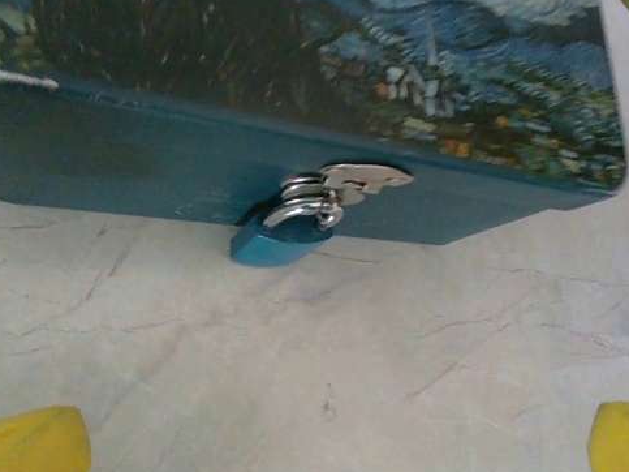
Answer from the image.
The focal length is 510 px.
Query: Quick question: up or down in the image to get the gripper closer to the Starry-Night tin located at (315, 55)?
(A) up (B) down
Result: A
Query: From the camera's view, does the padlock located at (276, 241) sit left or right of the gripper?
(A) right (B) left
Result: B
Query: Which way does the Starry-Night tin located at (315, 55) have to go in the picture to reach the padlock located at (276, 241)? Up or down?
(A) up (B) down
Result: B
